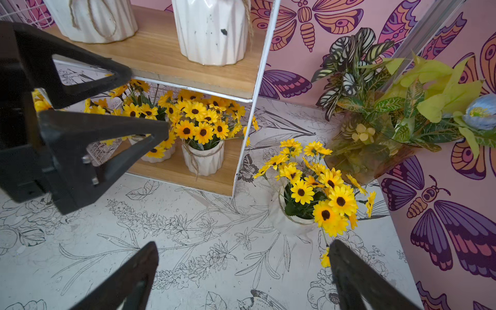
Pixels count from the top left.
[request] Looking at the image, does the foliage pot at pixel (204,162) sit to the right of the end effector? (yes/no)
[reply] no
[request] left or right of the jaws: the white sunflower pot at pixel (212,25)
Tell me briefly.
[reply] For the white sunflower pot at pixel (212,25), it's left.
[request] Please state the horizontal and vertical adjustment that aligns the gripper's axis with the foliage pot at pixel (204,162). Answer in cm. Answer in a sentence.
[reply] Move the gripper 8.3 cm to the left and 8.8 cm down.
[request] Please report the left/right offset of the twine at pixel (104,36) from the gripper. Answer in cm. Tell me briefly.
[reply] Best guess: 17.4 cm to the left.
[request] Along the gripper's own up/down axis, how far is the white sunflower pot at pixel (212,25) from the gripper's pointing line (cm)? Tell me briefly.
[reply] A correction of 11.8 cm up.
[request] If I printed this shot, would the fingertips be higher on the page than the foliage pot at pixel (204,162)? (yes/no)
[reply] No.
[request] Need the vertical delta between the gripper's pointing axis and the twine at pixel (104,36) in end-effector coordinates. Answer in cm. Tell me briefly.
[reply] A correction of 11.2 cm up.
